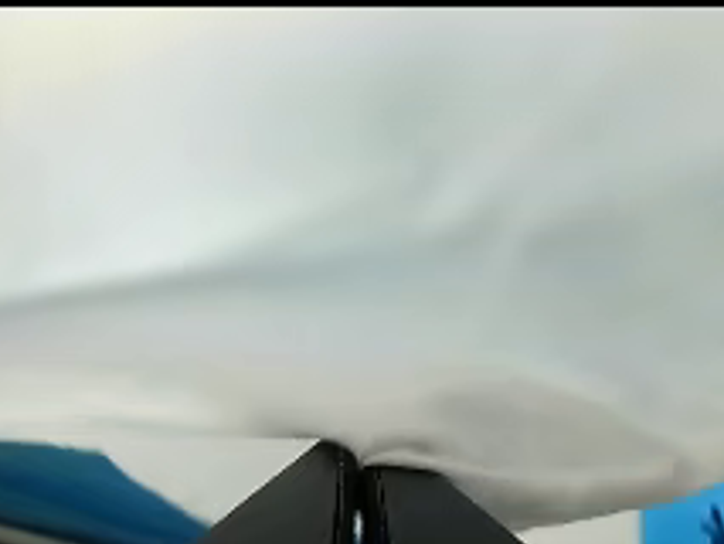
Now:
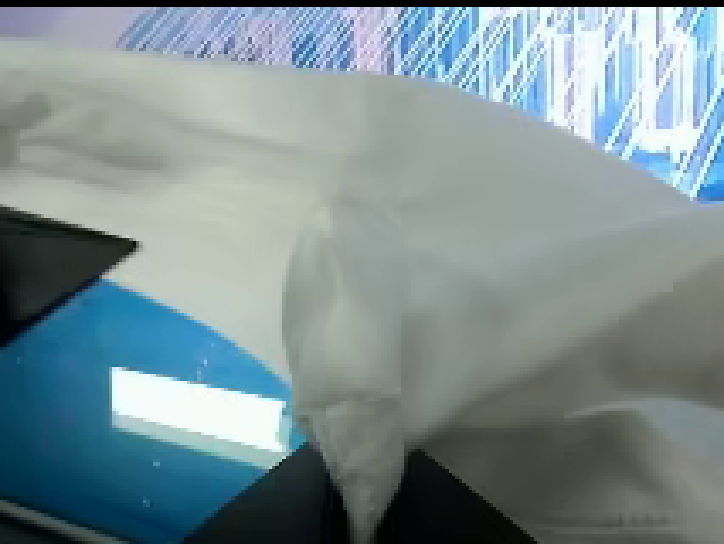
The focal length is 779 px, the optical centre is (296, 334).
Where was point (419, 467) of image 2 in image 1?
on the gripper
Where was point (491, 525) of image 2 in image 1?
on the gripper
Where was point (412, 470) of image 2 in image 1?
on the gripper
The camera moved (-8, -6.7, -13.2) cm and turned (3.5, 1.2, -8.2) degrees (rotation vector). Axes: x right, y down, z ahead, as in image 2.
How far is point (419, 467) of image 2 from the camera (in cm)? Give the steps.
Match in image 1: it moves with the camera, so can't triangulate
Depth by eye ≈ 14.0 cm
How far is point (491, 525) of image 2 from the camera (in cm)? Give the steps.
Match in image 1: it moves with the camera, so can't triangulate
Depth by eye ≈ 11.5 cm
